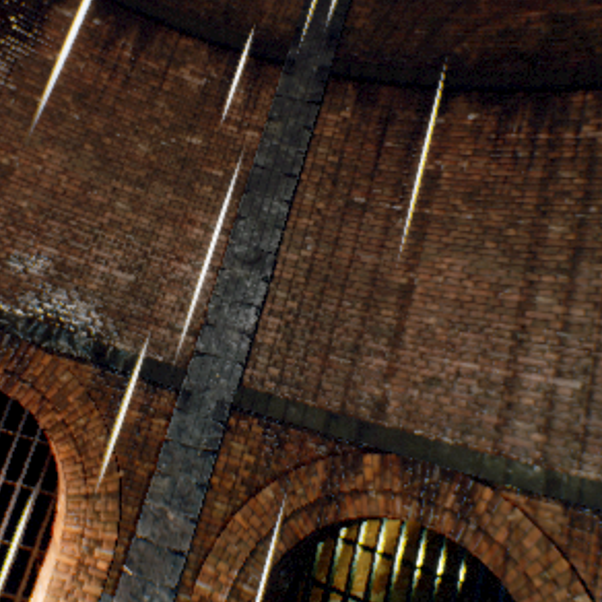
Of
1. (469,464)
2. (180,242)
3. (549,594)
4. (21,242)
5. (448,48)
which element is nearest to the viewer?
(549,594)

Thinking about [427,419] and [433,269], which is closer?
[427,419]

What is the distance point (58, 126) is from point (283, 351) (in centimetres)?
434

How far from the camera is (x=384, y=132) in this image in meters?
9.36

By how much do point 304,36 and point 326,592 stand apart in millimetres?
8431

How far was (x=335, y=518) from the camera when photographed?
8.08 meters

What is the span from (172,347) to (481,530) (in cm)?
419

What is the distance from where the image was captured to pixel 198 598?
788cm

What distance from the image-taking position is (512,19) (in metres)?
9.34

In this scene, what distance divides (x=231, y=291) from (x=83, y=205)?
2.36m

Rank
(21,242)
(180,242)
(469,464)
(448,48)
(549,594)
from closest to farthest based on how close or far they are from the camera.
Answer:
(549,594), (469,464), (21,242), (180,242), (448,48)

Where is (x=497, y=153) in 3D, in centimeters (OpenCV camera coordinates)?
(252, -197, 887)

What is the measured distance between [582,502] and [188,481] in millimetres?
4264

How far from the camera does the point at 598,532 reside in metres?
7.05

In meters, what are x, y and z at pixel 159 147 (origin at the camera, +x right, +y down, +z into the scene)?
(-2.05, -2.21, 9.10)

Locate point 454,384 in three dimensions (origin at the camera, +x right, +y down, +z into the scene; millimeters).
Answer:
(1748, 945, 8142)

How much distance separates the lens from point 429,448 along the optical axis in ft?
26.0

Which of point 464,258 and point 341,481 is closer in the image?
point 341,481

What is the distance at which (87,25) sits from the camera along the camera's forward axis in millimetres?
8914

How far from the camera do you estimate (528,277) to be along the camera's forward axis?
323 inches

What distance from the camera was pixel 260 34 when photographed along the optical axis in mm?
9730

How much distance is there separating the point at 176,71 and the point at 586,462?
7.19m

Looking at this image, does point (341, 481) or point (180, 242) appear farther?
point (180, 242)
